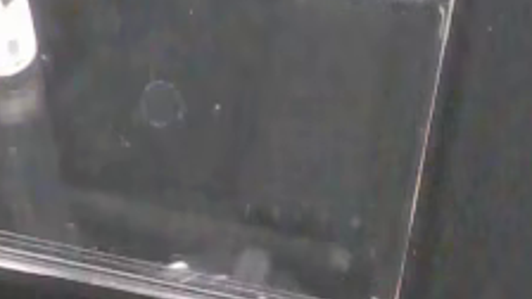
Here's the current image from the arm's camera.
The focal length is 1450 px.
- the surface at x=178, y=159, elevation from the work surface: 0 mm.
